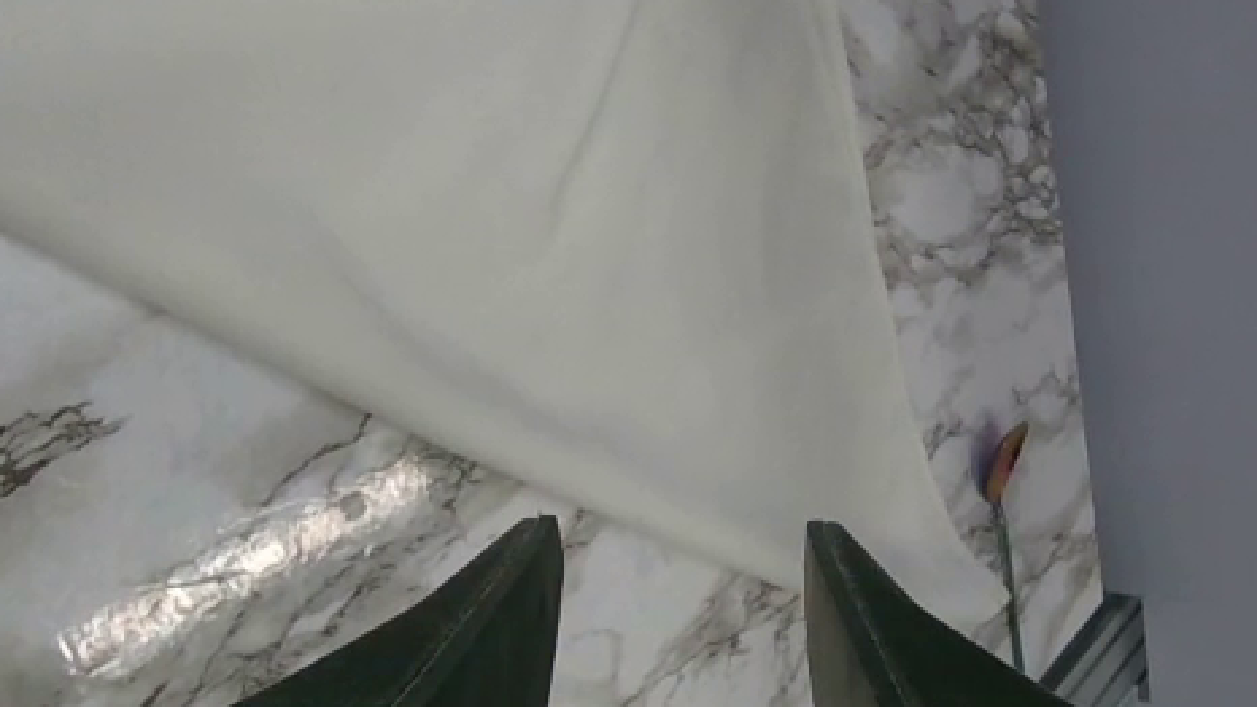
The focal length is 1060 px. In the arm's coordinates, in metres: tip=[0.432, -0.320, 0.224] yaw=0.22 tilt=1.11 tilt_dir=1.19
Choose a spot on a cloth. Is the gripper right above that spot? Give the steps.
Cloth: at (422, 68)
Going straight down, the gripper lands at: (149, 458)
Error right in the image ≈ 0.082 m
Error up in the image ≈ 0.119 m
Image right, in the arm's axes = (cos(yaw), sin(yaw)) = (cos(0.22), sin(0.22)) = (0.976, 0.218)
Image up, in the arm's axes = (-sin(yaw), cos(yaw)) = (-0.218, 0.976)
Move = error right * image right + error up * image up = 0.082 * (0.976, 0.218) + 0.119 * (-0.218, 0.976) = (0.054, 0.134) m
New position = tip + move = (0.432, -0.320) + (0.054, 0.134) = (0.486, -0.186) m
Length of the move = sqrt(0.054^2 + 0.134^2) = 0.144 m
Lined up (within 0.02 m)? 0.144 >= 0.02, so no
